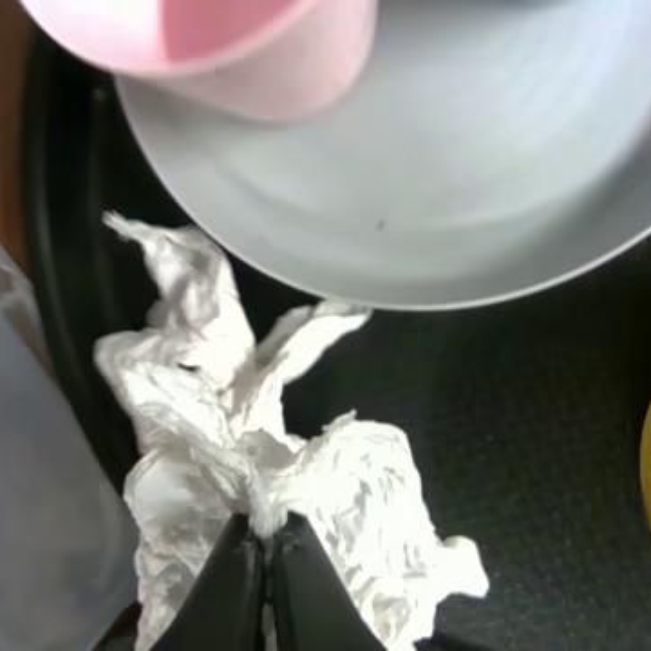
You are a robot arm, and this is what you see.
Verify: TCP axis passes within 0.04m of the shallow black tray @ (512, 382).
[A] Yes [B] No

[B]

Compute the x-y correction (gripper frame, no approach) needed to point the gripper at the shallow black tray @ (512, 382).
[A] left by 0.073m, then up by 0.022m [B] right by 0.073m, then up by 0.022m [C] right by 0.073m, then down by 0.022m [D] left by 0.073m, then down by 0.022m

[C]

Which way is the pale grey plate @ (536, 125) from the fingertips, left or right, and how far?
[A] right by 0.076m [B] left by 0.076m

[A]

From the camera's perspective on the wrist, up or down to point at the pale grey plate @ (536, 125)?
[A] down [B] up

[B]

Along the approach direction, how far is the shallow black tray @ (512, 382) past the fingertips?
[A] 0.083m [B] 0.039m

[A]

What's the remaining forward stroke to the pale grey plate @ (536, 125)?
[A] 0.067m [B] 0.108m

[B]

